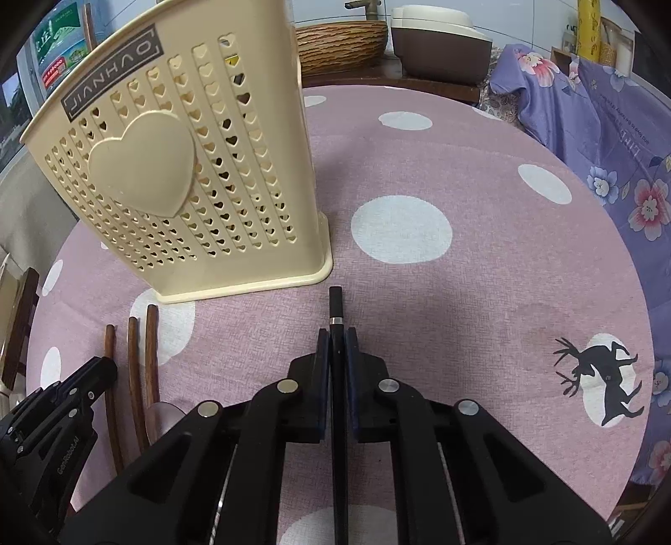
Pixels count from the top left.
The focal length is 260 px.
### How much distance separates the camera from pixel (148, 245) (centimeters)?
11.3 centimeters

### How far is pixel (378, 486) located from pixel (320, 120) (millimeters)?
373 millimeters

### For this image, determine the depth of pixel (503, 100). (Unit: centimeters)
40.2 centimeters

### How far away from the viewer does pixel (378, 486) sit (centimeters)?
8.5 centimeters

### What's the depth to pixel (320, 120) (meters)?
0.304 meters

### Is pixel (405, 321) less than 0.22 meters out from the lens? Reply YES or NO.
YES

